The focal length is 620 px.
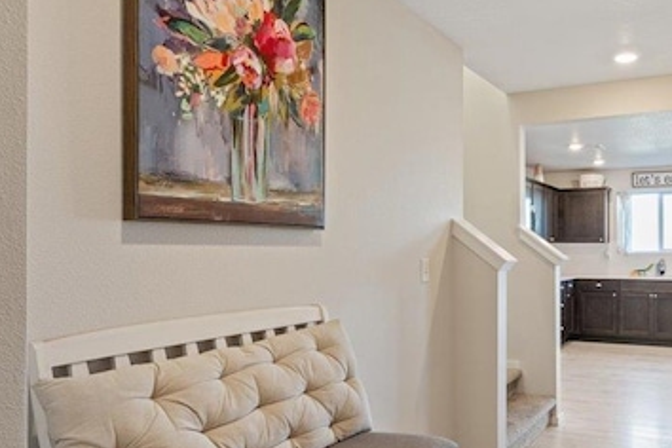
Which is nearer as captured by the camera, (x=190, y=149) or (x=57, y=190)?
(x=57, y=190)

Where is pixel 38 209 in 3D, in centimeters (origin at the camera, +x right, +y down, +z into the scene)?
(-65, -3, 152)

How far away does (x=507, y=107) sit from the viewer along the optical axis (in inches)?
181

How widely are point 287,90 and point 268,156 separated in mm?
258

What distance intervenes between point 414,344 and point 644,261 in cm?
641

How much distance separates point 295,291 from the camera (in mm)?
2257

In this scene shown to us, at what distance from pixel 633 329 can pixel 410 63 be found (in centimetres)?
618

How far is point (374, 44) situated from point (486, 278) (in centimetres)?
132

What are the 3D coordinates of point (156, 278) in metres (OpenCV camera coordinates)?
(-0.48, 0.15, 1.78)

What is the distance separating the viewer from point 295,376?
190cm

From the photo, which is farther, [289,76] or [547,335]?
[547,335]

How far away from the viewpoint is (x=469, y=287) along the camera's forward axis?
10.8ft

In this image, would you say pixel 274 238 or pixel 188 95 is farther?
pixel 274 238

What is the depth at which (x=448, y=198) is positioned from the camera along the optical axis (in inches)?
131

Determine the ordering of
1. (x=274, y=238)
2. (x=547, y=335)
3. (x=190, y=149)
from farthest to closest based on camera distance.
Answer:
(x=547, y=335) → (x=274, y=238) → (x=190, y=149)

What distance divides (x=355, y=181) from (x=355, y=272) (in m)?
0.38

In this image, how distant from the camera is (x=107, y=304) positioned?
1.65m

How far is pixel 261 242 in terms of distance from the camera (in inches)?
83.5

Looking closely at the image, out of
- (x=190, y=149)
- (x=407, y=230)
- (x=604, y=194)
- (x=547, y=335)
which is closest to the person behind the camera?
(x=190, y=149)

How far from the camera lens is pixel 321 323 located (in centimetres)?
224

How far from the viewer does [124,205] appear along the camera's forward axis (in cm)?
170

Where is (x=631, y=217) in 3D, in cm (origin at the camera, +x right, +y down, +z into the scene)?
(410, -10, 817)

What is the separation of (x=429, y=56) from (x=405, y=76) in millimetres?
330
